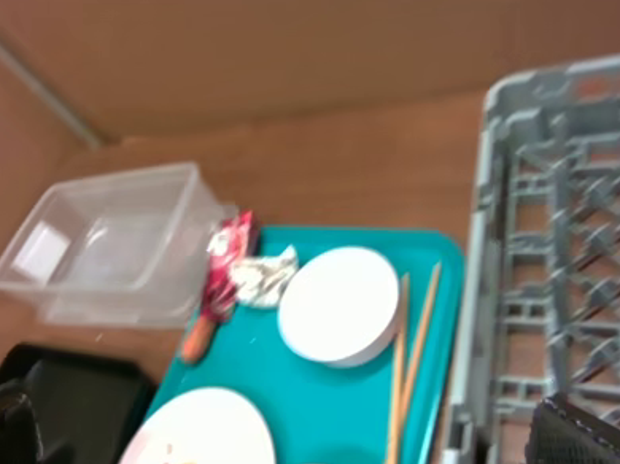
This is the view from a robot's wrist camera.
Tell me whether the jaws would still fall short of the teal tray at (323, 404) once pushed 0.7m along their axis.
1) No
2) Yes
1
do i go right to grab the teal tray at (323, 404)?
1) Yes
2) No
1
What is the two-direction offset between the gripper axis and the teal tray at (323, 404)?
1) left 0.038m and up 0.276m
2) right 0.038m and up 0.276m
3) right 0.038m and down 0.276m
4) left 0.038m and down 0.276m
3
